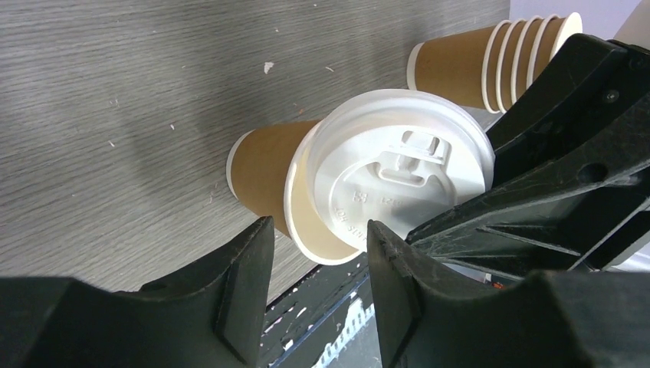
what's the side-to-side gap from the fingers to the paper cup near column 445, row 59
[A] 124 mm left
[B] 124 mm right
B
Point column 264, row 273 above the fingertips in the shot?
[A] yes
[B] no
B
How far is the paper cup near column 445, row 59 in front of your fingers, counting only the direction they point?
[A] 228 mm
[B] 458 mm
A
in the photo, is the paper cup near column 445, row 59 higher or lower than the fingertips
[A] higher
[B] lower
A
